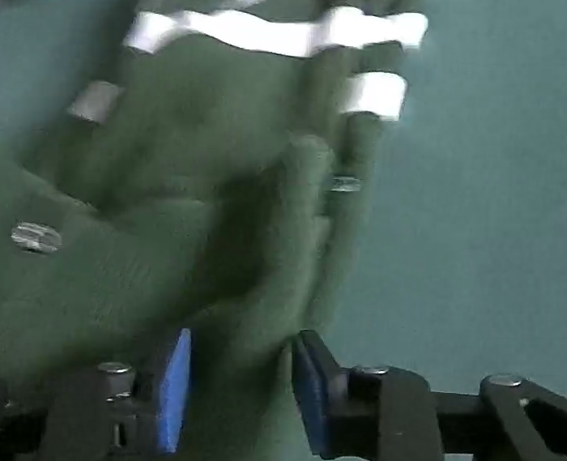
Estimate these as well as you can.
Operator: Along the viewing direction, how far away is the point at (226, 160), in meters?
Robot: 0.247 meters.
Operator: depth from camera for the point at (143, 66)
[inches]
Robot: It's about 11.3 inches away.
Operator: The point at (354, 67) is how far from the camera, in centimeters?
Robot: 27.3 centimeters or so.
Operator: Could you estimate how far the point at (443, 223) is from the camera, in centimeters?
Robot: About 21.7 centimeters.
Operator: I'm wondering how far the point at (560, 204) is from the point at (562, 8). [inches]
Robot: Around 5.4 inches, point to point.
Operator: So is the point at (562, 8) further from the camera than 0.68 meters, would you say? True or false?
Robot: false
